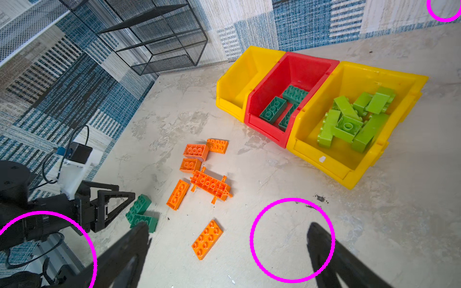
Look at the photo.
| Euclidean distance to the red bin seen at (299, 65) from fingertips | 39cm |
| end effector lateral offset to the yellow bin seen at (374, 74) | 25cm right |
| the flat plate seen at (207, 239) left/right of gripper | Left |
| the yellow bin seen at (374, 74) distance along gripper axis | 23cm |
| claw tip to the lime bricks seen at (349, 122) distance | 30cm |
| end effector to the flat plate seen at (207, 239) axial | 14cm |
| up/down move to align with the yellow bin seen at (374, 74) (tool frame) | 6cm up |
